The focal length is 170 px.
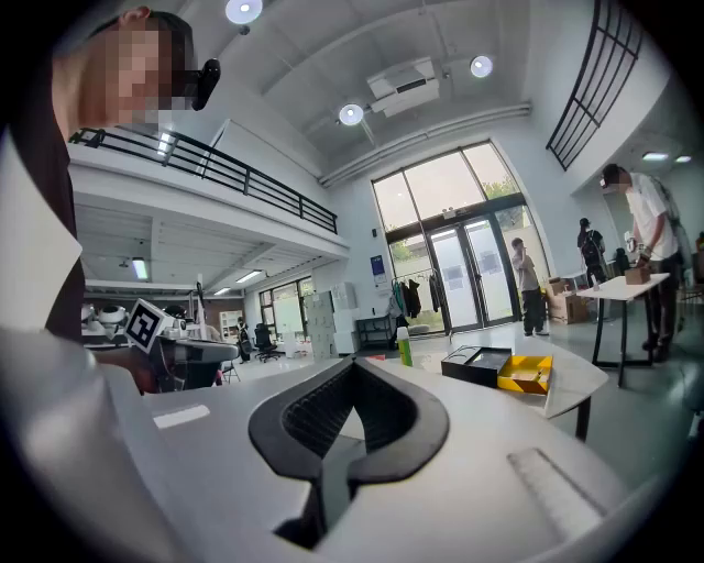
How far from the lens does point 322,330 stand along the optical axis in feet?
13.35

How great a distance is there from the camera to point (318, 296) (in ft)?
13.78

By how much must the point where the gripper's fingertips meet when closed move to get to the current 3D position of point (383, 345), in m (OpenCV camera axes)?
(0.639, 1.496, 3.461)

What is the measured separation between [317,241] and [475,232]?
11.432 feet

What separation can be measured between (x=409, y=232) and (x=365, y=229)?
109.7 cm

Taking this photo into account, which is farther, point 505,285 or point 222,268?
point 222,268

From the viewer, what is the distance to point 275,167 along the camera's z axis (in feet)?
9.86

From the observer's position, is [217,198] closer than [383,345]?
Yes

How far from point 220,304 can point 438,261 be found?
295.71 inches

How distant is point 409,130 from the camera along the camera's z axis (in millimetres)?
3378

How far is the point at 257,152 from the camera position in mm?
2614

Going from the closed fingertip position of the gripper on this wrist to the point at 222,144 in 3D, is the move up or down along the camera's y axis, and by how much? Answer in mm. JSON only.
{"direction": "up", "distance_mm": 2346}

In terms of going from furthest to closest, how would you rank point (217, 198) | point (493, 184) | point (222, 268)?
point (222, 268), point (493, 184), point (217, 198)

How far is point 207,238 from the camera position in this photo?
2.25 meters

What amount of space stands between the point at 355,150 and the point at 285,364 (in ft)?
20.83

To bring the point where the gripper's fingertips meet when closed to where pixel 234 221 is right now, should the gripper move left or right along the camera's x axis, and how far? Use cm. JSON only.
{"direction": "left", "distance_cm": 160.8}

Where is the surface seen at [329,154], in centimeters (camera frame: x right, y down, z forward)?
(-82.0, -388.9, 451.4)

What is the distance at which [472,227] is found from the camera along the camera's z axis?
10.493 feet

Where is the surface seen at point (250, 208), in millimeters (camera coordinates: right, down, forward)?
(-1492, -982, 2029)

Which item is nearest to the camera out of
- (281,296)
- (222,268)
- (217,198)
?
(217,198)

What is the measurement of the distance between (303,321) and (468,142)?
278.86 inches

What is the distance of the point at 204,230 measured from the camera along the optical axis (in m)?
2.04

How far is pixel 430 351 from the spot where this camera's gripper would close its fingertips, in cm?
318.2

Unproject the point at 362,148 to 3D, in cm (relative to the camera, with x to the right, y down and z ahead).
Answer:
(20.3, -371.8, 409.8)

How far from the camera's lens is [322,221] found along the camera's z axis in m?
4.06

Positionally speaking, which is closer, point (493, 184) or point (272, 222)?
point (272, 222)

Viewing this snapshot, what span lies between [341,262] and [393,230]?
5.167ft
